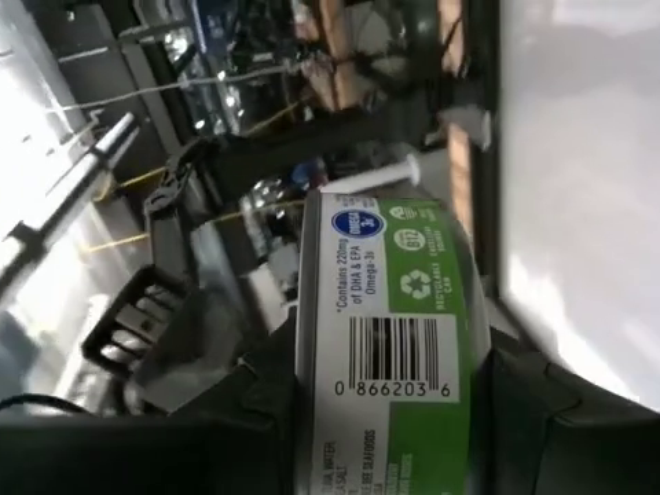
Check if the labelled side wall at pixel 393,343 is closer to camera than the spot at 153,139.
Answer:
Yes
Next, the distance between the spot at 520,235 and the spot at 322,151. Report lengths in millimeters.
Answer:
317 millimeters
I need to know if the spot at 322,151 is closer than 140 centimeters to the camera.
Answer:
Yes
